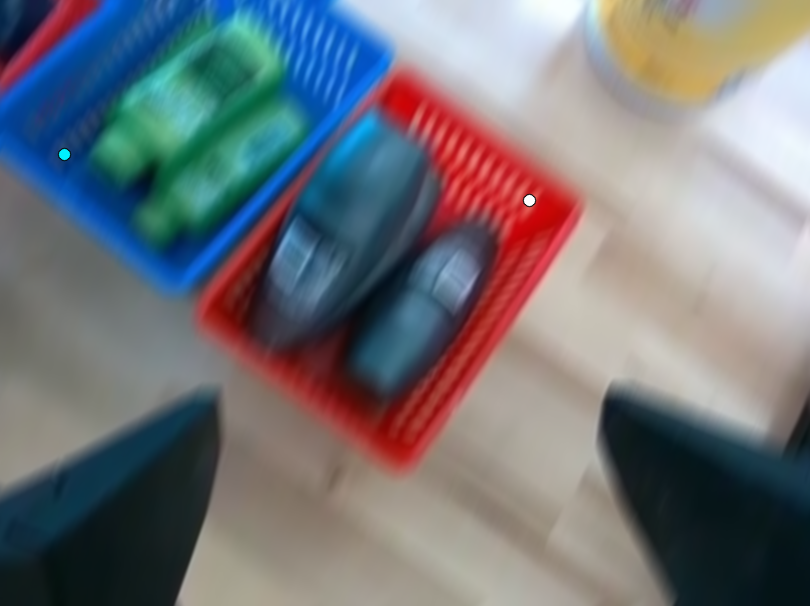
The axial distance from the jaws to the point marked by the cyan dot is 20.4 cm.
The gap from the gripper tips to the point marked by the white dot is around 21.2 cm.
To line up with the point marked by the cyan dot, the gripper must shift left.
